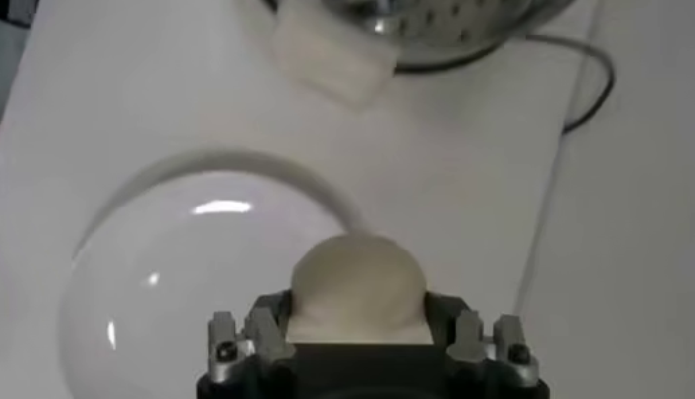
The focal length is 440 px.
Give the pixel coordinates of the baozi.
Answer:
(355,282)

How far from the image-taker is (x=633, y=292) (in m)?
0.581

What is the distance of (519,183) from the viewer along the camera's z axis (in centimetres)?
54.1

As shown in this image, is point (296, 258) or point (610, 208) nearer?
point (296, 258)

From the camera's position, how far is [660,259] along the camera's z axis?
59.0cm

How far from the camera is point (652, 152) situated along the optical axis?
582mm

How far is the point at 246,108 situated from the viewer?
465mm

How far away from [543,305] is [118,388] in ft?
1.605

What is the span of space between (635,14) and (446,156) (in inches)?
12.51

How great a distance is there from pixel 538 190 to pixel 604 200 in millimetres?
96

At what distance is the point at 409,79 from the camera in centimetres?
50.4

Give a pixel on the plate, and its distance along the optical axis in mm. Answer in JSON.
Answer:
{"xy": [172, 298], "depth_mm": 450}

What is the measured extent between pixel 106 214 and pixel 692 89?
73.9 centimetres

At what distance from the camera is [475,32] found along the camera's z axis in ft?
1.202

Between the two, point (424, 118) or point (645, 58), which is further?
point (645, 58)

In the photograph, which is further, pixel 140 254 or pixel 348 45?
pixel 140 254

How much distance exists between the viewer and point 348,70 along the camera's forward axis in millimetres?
288

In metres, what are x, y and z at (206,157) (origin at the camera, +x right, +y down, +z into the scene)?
(-0.148, -0.044, 0.457)

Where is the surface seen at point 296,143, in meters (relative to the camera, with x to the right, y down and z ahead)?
(-0.056, -0.061, 0.478)
